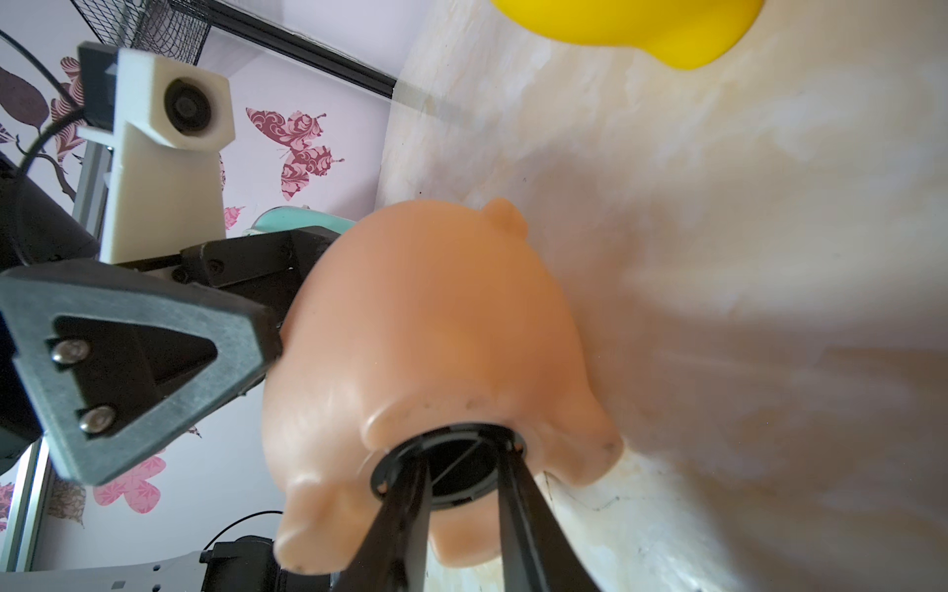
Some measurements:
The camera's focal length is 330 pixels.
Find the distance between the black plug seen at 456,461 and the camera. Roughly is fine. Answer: 0.09 m
